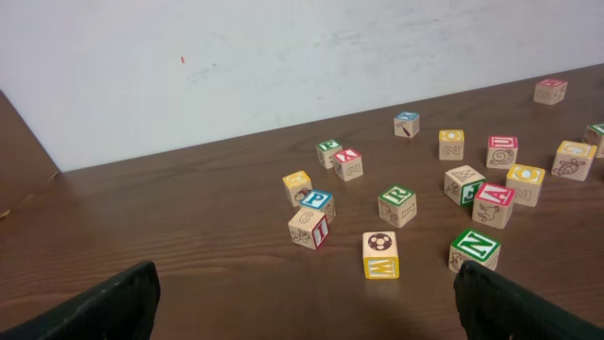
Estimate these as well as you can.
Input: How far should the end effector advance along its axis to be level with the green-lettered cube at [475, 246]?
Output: 12.9 centimeters
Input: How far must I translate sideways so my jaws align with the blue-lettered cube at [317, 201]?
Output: Right by 1.5 centimeters
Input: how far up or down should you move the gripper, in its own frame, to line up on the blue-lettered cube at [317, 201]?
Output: Down by 11.1 centimeters
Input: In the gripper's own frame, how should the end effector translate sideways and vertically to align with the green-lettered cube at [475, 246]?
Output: Right by 14.2 centimeters, down by 9.6 centimeters
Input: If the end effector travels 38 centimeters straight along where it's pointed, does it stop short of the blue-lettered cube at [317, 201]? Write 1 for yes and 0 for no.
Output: 0
